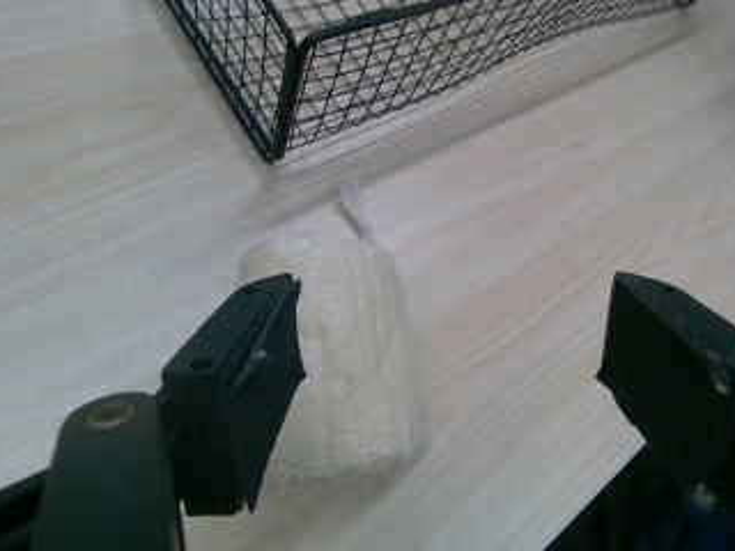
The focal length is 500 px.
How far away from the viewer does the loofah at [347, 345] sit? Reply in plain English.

The camera depth at the loofah at [347, 345] is 155 millimetres.

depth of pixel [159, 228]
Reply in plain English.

In camera coordinates, pixel [159, 228] has a depth of 210 millimetres.

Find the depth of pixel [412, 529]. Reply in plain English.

The camera depth at pixel [412, 529] is 199 millimetres.

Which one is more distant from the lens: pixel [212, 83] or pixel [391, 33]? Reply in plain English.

Between pixel [212, 83] and pixel [391, 33], the more distant from the lens is pixel [391, 33].

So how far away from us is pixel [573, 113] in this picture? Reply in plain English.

In camera coordinates, pixel [573, 113] has a depth of 299 millimetres.

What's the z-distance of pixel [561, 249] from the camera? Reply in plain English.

The distance from the camera to pixel [561, 249] comes out to 264 millimetres.

